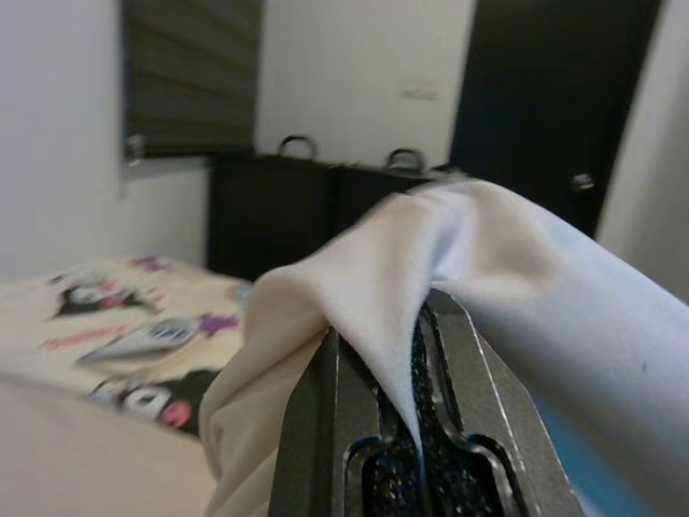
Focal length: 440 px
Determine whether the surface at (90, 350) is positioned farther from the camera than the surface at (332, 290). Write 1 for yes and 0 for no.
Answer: 1
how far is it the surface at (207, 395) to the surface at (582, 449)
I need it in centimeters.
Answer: about 9.9 cm
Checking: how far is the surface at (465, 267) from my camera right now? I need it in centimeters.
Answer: about 10.2 cm
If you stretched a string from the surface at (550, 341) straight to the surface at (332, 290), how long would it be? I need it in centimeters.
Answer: about 4.2 cm
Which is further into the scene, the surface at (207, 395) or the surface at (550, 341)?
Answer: the surface at (207, 395)
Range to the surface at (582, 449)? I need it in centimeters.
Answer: about 7.3 cm
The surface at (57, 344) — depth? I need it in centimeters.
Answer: about 82.7 cm
